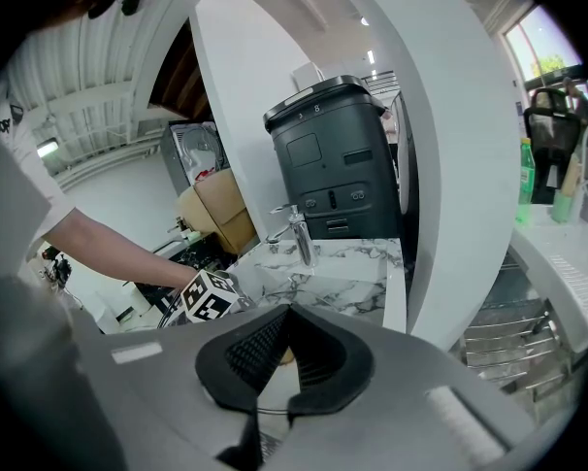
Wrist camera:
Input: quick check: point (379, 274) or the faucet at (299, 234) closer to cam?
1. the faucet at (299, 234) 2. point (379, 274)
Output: 2. point (379, 274)
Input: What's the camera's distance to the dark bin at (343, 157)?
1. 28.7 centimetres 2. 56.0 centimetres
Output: 2. 56.0 centimetres
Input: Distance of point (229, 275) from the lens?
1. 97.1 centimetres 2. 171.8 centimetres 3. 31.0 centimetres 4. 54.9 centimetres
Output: 3. 31.0 centimetres
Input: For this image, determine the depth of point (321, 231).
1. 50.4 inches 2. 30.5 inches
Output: 2. 30.5 inches
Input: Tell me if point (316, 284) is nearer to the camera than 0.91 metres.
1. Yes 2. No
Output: 1. Yes
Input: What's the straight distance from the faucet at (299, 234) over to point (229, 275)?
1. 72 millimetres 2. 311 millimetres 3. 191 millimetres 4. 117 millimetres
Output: 3. 191 millimetres
